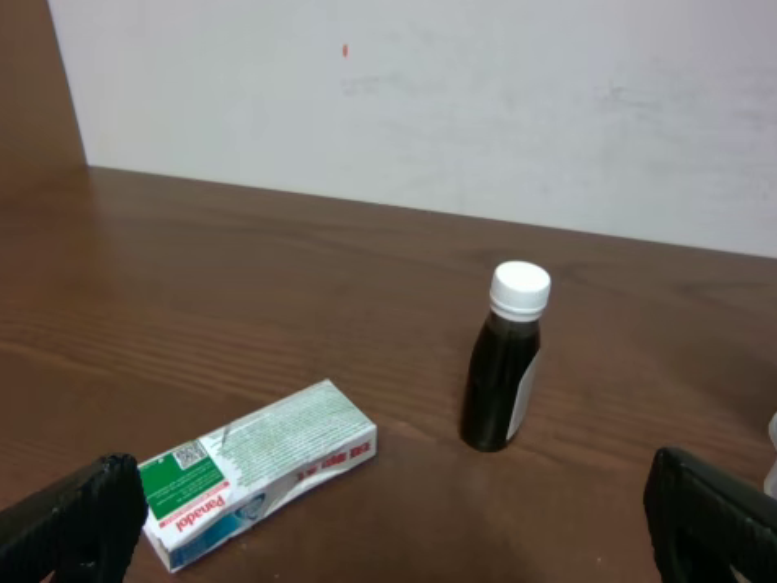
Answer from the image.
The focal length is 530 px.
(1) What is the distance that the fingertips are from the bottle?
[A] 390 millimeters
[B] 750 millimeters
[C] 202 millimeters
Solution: [C]
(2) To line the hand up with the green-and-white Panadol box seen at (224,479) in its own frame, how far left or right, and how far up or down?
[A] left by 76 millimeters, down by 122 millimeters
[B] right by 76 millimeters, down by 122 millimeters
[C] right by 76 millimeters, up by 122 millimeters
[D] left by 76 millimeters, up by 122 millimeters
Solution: [A]
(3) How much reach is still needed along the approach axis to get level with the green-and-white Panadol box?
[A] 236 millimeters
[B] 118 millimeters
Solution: [B]
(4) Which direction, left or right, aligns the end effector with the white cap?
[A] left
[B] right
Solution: [B]
